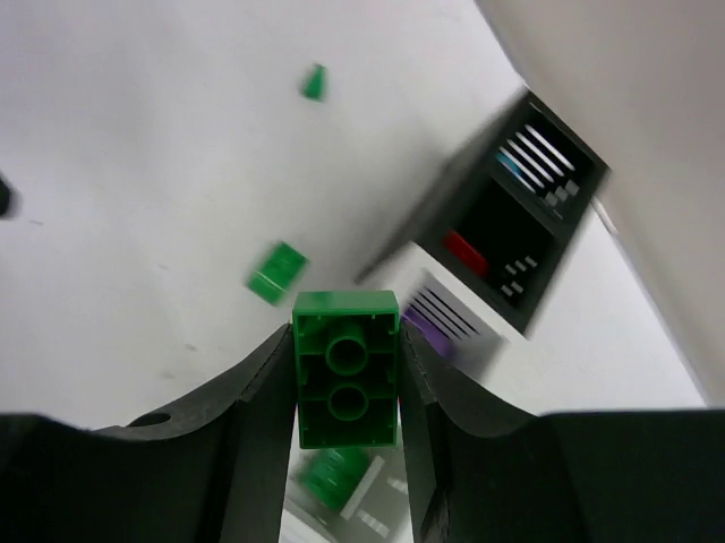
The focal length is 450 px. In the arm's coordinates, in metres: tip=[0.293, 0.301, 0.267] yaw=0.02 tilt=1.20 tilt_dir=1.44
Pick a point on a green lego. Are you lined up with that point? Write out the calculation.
Green lego: at (283, 265)
Where the gripper would land if lowered vertically: (349, 332)
Offset right in the picture ≈ 0.017 m (as if seen from straight overhead; perspective puts the point's pixel left of the landing spot)
Offset up in the picture ≈ 0.095 m
Picture right, in the arm's axes = (cos(yaw), sin(yaw)) = (cos(0.02), sin(0.02)) = (1.000, 0.020)
Picture up, in the arm's axes = (-sin(yaw), cos(yaw)) = (-0.020, 1.000)
Move = offset right * picture right + offset up * picture up = 0.017 * (1.000, 0.020) + 0.095 * (-0.020, 1.000) = (0.015, 0.095) m
Target = tip + move = (0.293, 0.301) + (0.015, 0.095) = (0.308, 0.396) m
Distance to move = sqrt(0.015^2 + 0.095^2) = 0.096 m
Lined up (within 0.02 m)? 0.096 >= 0.02, so no
